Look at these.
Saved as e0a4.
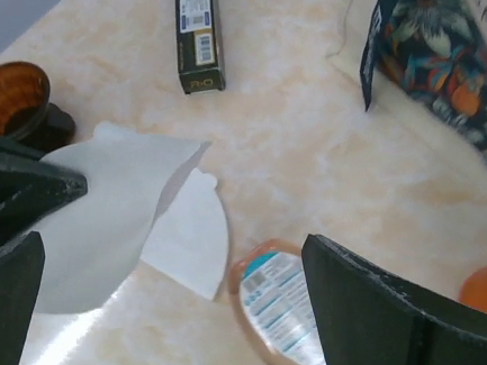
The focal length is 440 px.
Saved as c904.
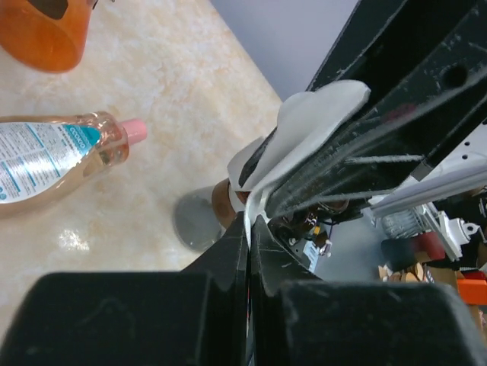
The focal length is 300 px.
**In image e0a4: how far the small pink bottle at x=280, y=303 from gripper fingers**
0.225 meters

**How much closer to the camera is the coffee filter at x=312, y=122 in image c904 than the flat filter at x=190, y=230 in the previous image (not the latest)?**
0.323 meters

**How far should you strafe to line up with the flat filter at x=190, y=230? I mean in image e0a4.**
0.011 meters to the right

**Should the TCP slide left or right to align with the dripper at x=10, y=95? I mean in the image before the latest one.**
left

